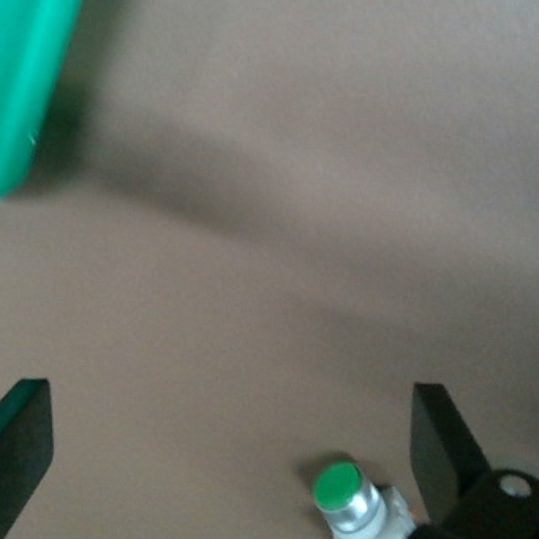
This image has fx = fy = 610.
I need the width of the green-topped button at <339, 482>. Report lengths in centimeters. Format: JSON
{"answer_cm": 2.5}
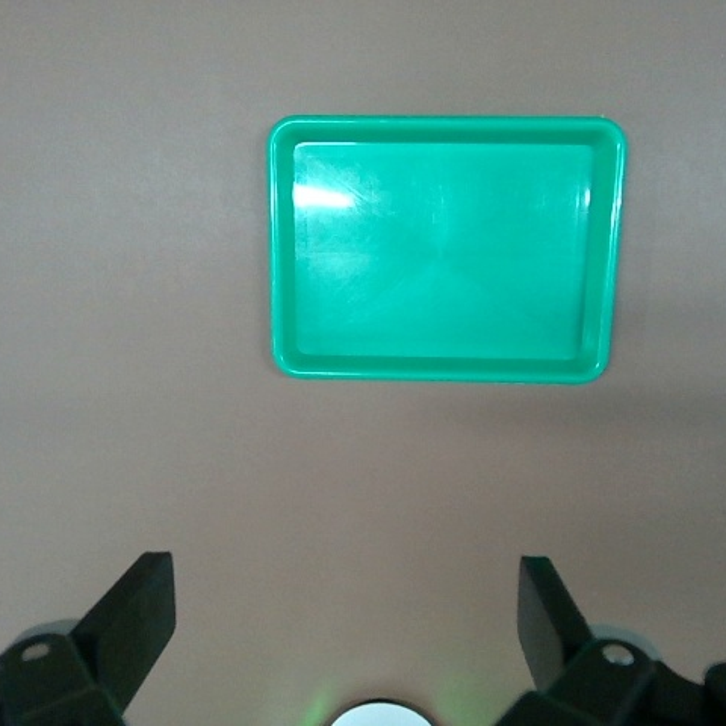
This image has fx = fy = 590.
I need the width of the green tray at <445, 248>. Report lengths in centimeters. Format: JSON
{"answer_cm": 33.4}
